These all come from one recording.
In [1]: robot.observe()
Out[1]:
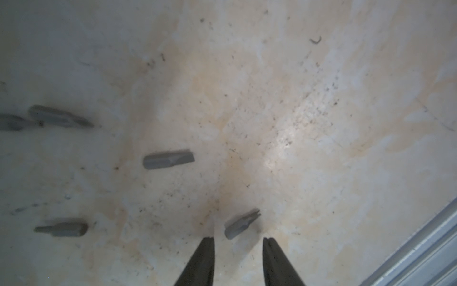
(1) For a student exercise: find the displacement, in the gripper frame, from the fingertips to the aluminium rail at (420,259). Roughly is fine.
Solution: right by 14 centimeters, then down by 3 centimeters, then forward by 1 centimeter
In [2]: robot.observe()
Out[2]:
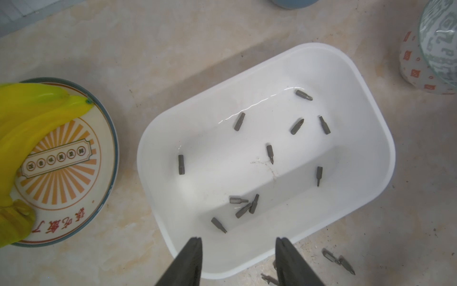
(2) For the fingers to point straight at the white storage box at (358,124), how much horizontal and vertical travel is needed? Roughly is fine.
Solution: right by 13 centimeters, then up by 3 centimeters
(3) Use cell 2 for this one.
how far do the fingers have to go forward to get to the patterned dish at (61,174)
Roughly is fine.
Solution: about 11 centimeters
